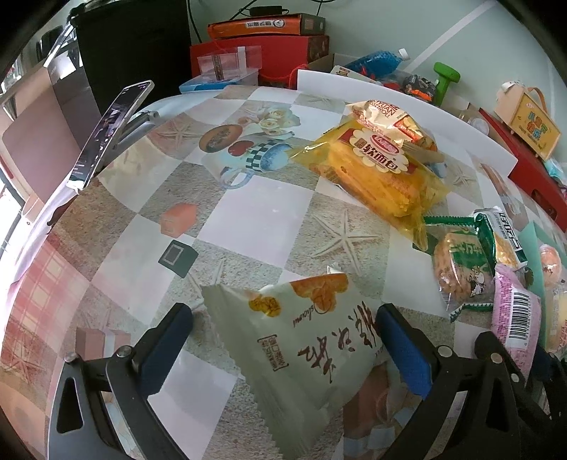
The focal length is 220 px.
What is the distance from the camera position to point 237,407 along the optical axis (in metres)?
0.086

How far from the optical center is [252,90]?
0.250 m

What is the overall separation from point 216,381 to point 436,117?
392mm

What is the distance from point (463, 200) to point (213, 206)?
23.6cm

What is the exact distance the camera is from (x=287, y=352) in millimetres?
67

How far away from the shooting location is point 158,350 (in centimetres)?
7.0

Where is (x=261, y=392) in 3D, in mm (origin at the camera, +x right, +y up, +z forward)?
(-7, -47, 56)

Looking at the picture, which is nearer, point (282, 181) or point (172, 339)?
point (172, 339)

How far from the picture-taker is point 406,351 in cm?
7.4

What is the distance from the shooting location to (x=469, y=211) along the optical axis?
0.156 metres

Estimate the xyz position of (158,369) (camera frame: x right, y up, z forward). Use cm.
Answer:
(-5.0, -5.1, 6.7)

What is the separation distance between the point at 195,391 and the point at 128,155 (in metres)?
0.193

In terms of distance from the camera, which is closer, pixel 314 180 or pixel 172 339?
pixel 172 339

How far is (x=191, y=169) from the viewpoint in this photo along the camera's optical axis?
173mm

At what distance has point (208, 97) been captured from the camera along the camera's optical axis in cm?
27.8

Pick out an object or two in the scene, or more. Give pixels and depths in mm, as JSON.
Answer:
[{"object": "pale green packet", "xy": [305, 350], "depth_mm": 70}, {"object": "checked tabletop", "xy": [269, 212], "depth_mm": 148}]

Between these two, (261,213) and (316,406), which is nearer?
(316,406)

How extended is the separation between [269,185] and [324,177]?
4.4 cm
